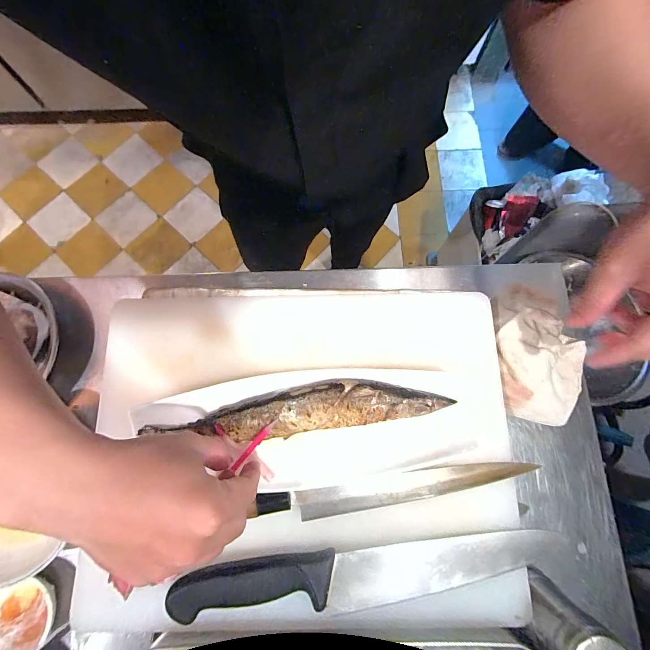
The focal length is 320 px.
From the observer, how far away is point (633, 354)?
243 mm

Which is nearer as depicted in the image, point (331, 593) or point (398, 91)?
point (331, 593)

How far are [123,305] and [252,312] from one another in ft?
0.46

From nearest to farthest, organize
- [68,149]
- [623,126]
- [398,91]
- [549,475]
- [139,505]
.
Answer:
[139,505] → [623,126] → [549,475] → [398,91] → [68,149]

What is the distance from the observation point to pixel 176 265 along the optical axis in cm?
119.3

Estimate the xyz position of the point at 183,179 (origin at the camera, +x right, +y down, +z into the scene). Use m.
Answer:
(-0.586, -0.601, 1.307)

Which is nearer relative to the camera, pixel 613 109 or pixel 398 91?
pixel 613 109

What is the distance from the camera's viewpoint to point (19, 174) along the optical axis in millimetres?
1278

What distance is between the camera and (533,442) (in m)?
0.34

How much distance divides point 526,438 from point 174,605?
0.37 meters

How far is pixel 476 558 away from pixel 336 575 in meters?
0.13

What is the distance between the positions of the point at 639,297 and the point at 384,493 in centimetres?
25.6

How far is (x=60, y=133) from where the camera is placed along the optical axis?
1316mm

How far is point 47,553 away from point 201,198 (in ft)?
4.08

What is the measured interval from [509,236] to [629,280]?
24.81 inches

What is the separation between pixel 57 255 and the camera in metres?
1.20

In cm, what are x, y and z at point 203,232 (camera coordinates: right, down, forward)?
(-47.9, -36.6, 124.5)

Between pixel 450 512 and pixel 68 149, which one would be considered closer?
pixel 450 512

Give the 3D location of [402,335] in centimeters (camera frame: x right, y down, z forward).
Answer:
(8.3, 1.2, 33.6)

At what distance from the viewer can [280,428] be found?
11.08 inches

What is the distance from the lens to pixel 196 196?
1.26m

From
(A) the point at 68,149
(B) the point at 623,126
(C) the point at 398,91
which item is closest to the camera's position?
(B) the point at 623,126

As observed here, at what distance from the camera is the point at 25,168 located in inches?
51.05
